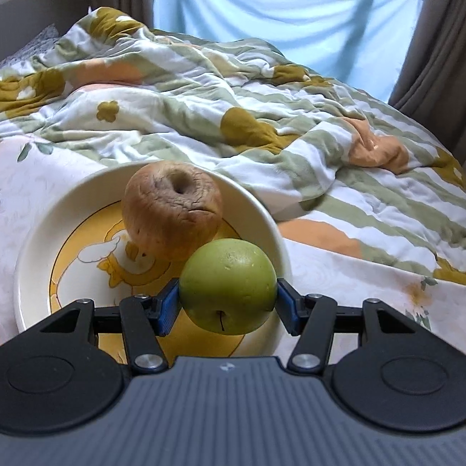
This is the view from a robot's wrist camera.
The wider of the green apple near [227, 282] and the wrinkled brown apple near [171, 204] in real life is the wrinkled brown apple.
depth from camera, the green apple near [227, 282] vs the white bowl near [100, 190]: closer
Left/right direction to push the white bowl near [100, 190] to the wrinkled brown apple near [171, 204]: right.
If the white bowl near [100, 190] were picked up and set down at the green apple near [227, 282], it would have traveled across the image to the right.
the on-screen vertical direction for getting the green apple near [227, 282] to the white bowl near [100, 190] is up
For the wrinkled brown apple near [171, 204] versus the green apple near [227, 282] in the camera frame, the vertical direction is up.
